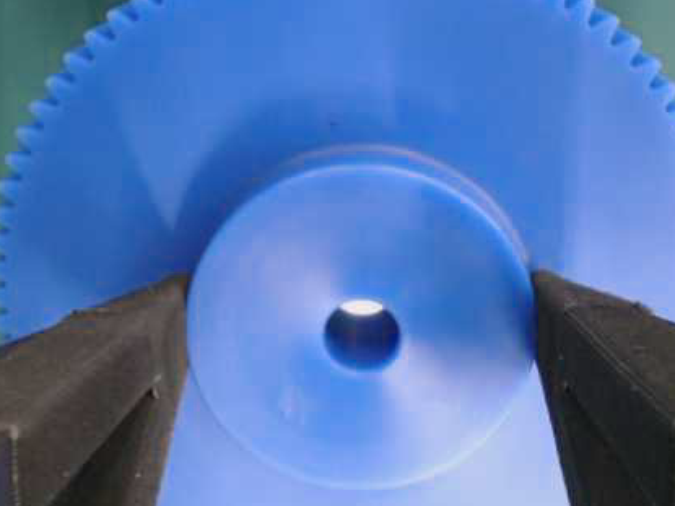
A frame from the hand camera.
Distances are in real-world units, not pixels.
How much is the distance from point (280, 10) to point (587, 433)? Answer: Point (280, 10) and point (587, 433) sit about 3.0 in from each other.
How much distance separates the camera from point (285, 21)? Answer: In this image, the depth of point (285, 21) is roughly 6.1 in.
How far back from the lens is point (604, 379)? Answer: The depth at point (604, 379) is 4.7 in.
